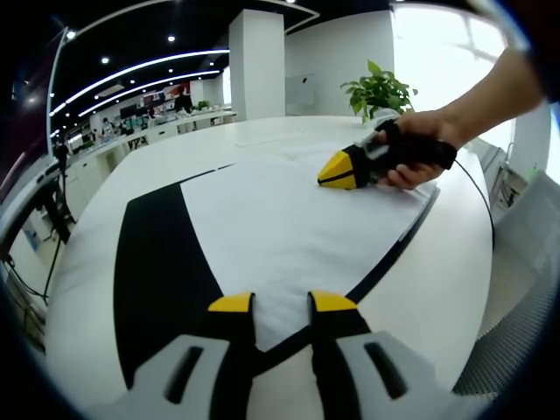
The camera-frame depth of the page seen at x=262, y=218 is 0.198 meters.
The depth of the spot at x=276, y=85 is 2.535 meters.
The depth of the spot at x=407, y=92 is 0.631 meters.
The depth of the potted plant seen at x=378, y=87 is 0.654 meters.
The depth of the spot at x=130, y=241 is 0.167 meters.
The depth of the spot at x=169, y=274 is 0.136 meters.
